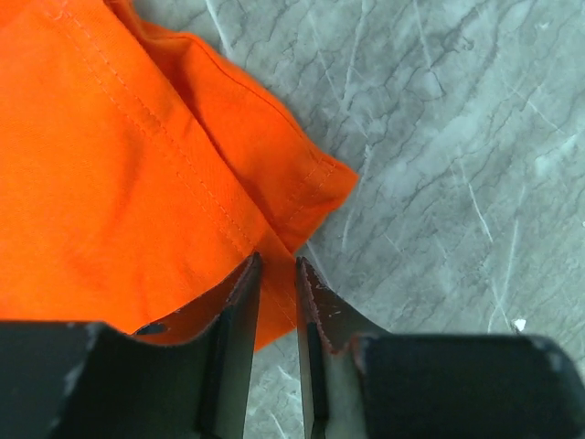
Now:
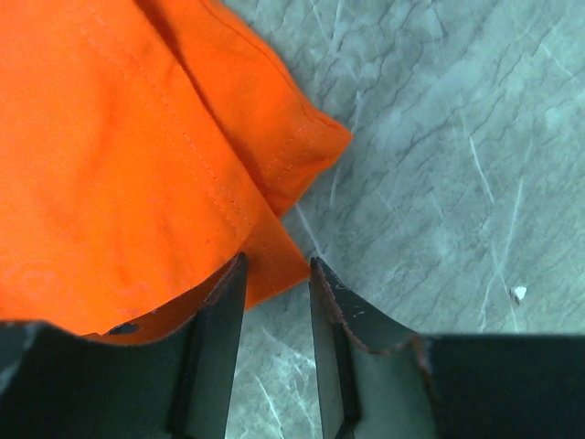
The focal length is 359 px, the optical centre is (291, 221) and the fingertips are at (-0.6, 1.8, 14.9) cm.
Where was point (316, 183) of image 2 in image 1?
[328, 226]
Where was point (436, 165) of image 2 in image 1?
[439, 210]
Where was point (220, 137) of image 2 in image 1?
[235, 184]
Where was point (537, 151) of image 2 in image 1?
[530, 194]
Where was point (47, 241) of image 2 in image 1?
[71, 291]
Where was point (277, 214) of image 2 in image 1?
[290, 250]
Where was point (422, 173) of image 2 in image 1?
[427, 216]
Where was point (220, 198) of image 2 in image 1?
[237, 239]
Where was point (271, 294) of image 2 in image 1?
[285, 331]
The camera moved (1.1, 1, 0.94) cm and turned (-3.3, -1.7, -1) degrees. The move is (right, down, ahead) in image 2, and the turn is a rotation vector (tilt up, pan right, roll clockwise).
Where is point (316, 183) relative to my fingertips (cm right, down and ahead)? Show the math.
Match in image 1: (328, 226)
Lens distortion: small
Corrected for the turn = (328, 226) rotated by (3.3, 1.7, 1) degrees = (339, 206)
Parallax in x = 339 - 316 = 23 px
Pixels from centre = 339 - 291 = 48 px
Depth = (focal length · move right - pixels from centre · move ahead) / parallax = (359 · 1.1 - 48 · 0.94) / 23 = (394.9 - 45.12) / 23 = 349.78 / 23 = 15.2 cm
Right of the camera = (x - centre x) · depth / focal length = (316 - 291) · 15.2 / 359 = 1.1 cm
Down from the camera = (y - centre y) · depth / focal length = (183 - 221) · 15.2 / 359 = -1.6 cm
From the fingertips = (right, down, depth) - fingertips = (1.1, -1.6, 15.2) - (-0.6, 1.8, 14.9) = (1.7, -3.4, 0.3) cm
Is that point where the fingertips would close? no
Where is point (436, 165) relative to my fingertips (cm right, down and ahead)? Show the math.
Match in image 1: (439, 210)
Lens distortion: small
Corrected for the turn = (439, 210) rotated by (3.3, 1.7, 1) degrees = (452, 192)
Parallax in y = 192 - 165 = 27 px
Pixels from centre = 192 - 221 = -29 px
Depth = (focal length · move down - pixels from centre · move ahead) / parallax = (359 · 1 - (-29) · 0.94) / 27 = (359 - (-27.26)) / 27 = 386.26 / 27 = 14.3 cm
Right of the camera = (x - centre x) · depth / focal length = (436 - 291) · 14.3 / 359 = 5.8 cm
Down from the camera = (y - centre y) · depth / focal length = (165 - 221) · 14.3 / 359 = -2.2 cm
From the fingertips = (right, down, depth) - fingertips = (5.8, -2.2, 14.3) - (-0.6, 1.8, 14.9) = (6.4, -4.0, -0.6) cm
Is that point where the fingertips would close? no
